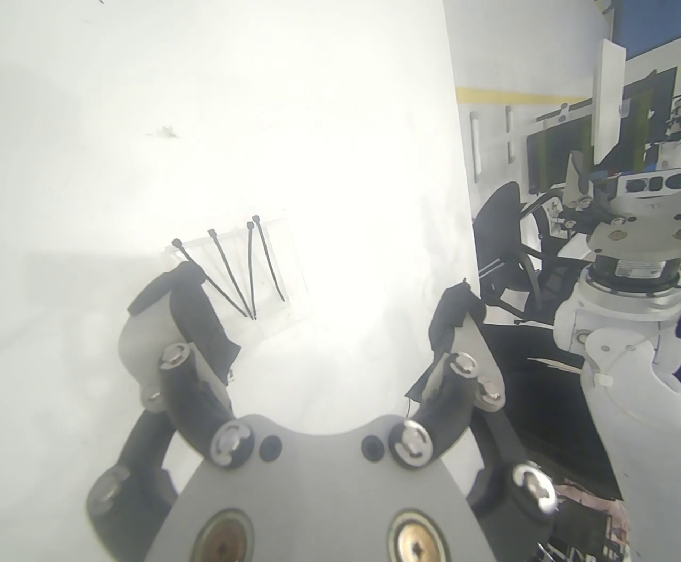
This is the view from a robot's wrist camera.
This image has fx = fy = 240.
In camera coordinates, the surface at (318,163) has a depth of 26.7 cm.
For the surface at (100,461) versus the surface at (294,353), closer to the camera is the surface at (100,461).
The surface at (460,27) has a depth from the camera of 163.5 cm.
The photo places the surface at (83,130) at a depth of 15.8 cm.
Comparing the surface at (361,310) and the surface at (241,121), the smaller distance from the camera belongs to the surface at (241,121).
